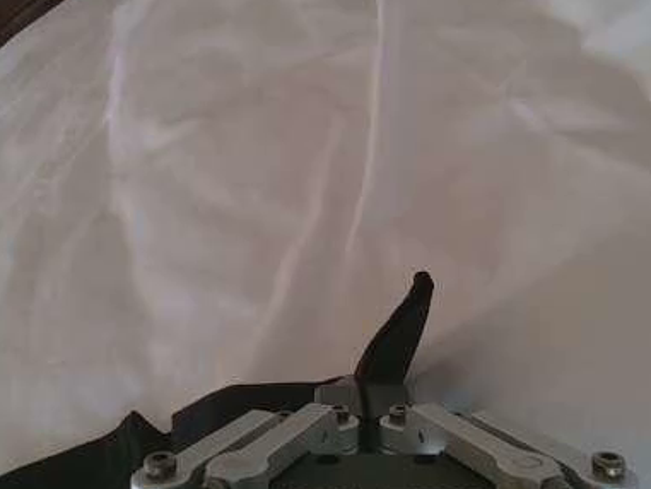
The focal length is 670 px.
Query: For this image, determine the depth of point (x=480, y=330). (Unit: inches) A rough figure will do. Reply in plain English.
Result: It's roughly 10 inches from the lens.
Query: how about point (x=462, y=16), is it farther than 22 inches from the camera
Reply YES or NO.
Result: NO
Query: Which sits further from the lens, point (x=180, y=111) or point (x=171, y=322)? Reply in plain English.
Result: I think point (x=180, y=111).
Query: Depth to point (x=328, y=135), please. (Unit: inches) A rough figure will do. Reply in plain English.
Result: I'd estimate 16 inches.
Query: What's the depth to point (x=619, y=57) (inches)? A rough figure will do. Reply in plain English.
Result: Point (x=619, y=57) sits about 13 inches away.
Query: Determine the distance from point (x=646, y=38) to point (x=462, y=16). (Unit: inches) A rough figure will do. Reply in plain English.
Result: Best guess: 5 inches.
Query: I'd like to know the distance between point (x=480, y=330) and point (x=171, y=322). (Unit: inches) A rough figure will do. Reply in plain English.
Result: Close to 7 inches.
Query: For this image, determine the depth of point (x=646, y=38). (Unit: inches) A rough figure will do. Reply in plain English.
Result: That's 12 inches.
